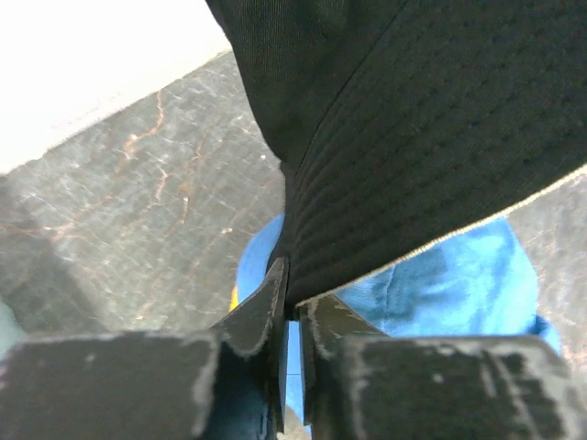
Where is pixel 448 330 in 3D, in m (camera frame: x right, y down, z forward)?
(0.072, 0.053, 0.171)

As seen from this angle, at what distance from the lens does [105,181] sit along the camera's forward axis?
0.419 m

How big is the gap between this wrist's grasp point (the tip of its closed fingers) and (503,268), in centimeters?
11.7

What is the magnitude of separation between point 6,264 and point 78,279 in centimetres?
7.4

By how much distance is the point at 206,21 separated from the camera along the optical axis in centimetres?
46.5

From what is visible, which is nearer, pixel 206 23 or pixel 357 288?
pixel 357 288

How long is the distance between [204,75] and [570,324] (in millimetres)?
580

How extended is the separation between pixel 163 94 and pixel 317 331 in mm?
471

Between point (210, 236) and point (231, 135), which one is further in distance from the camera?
point (231, 135)

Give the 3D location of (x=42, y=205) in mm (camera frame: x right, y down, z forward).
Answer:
(-289, -15, 398)

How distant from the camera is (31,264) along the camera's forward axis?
377 millimetres

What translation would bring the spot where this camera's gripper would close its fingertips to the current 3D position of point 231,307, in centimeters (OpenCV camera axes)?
(-6.8, 7.3, 22.5)

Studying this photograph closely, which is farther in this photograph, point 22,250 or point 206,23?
point 206,23

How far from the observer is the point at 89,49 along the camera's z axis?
0.374 metres

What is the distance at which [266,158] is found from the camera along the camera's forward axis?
461 mm

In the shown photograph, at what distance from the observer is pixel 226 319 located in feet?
0.283

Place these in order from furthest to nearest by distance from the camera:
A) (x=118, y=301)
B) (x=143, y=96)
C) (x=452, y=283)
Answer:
(x=143, y=96), (x=118, y=301), (x=452, y=283)

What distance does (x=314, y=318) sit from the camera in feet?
0.285

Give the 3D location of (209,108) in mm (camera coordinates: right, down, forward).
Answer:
(-119, -147, 472)

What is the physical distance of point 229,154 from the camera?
455 mm

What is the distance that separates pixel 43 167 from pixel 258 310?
0.440 metres

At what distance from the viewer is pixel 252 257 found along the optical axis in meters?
0.275

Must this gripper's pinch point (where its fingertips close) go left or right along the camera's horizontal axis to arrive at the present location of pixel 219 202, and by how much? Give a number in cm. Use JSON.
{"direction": "left", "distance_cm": 9.4}

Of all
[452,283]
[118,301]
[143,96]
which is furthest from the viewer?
[143,96]

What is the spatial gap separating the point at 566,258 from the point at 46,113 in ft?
2.204

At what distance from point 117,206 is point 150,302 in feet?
0.392

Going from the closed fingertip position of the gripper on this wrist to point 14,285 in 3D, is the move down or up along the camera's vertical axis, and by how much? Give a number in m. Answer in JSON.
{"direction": "down", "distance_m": 0.050}
